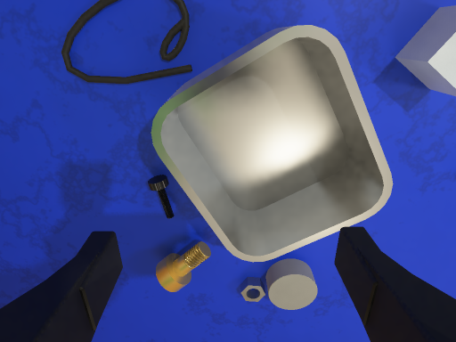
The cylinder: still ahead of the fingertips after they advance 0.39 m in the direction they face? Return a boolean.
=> False
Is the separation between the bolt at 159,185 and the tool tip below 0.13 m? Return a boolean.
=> False
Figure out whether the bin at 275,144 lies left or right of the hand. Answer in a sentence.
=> For the bin, it's right.
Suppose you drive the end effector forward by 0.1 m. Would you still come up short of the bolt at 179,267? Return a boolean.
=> True
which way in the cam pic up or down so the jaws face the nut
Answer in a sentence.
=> I'd say down.
